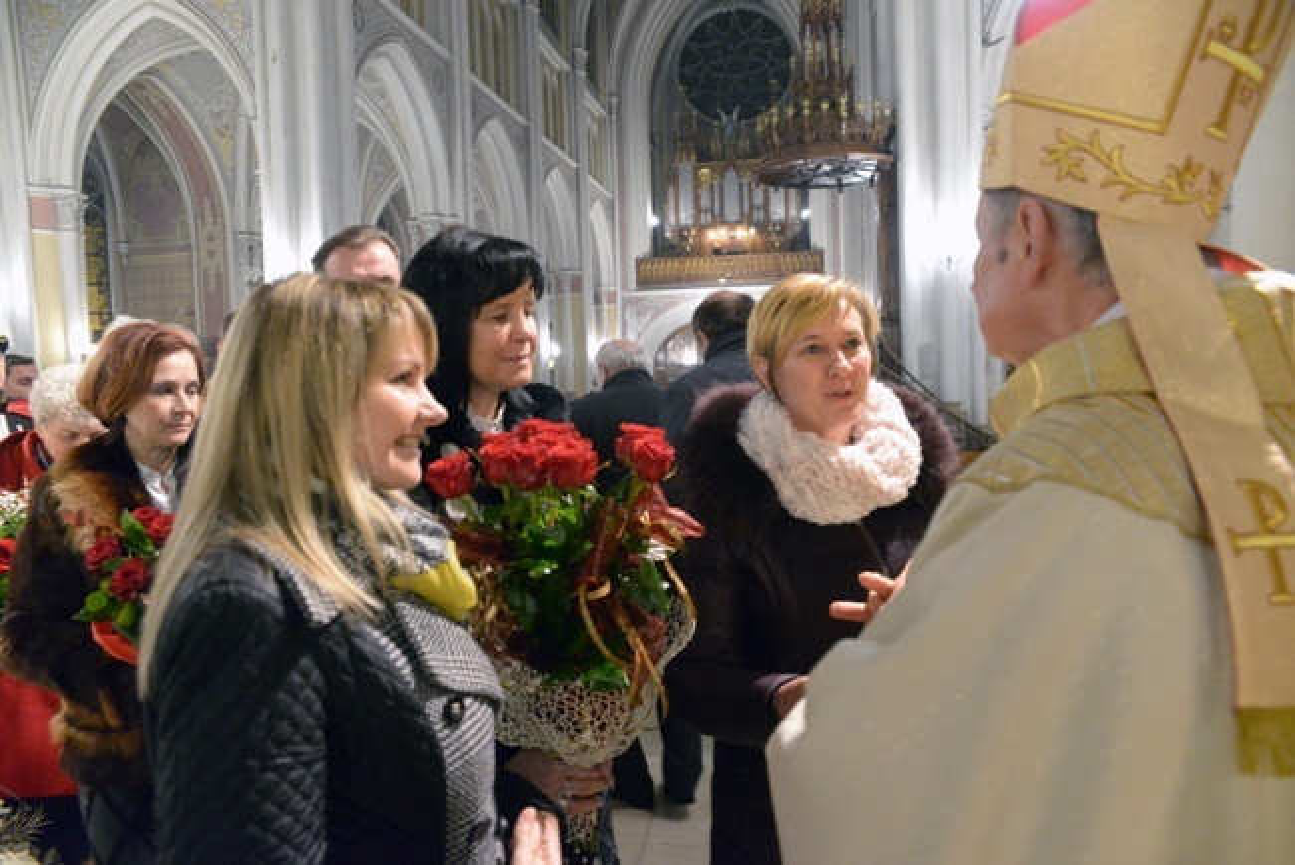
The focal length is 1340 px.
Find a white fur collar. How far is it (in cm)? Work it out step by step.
Position in the image: (833, 465)
Edges: (742, 447), (921, 465)
Span in pixels = √((921 - 742)² + (465 - 447)²) = 180 px
Actual span ≈ 29.9 cm
Distance from the camera = focal length × actual span / span in pixels = 1340 × 29.9 / 180 = 222.6 cm
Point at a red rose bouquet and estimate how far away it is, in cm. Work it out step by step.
Position in the image: (570, 582)
Edges: (546, 423), (590, 830)
Span in pixels = √((590 - 546)² + (830 - 423)²) = 409 px
Actual span ≈ 58.6 cm
Distance from the camera = focal length × actual span / span in pixels = 1340 × 58.6 / 409 = 192.0 cm
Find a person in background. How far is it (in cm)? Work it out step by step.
Position in the image: (676, 413)
Edges: (664, 812), (724, 289)
Span in pixels = √((724 - 664)² + (812 - 289)²) = 526 px
Actual span ≈ 150.2 cm
Distance from the camera = focal length × actual span / span in pixels = 1340 × 150.2 / 526 = 382.6 cm
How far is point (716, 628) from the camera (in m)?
2.182
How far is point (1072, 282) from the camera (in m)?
1.592
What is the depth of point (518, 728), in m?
1.952
